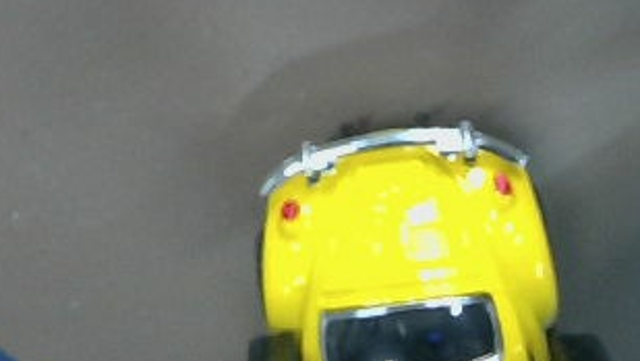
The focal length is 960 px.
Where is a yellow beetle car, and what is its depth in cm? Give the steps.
Pixel: (406, 260)
Edges: (299, 345), (547, 328)
Apparent size = √((547 - 299)² + (345 - 328)²) = 249 px
Physical size ≈ 3.7 cm
Distance = focal length × physical size / apparent size = 960 × 3.7 / 249 = 14.3 cm
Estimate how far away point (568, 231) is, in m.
0.171
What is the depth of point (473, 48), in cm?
15.5
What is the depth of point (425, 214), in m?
0.140
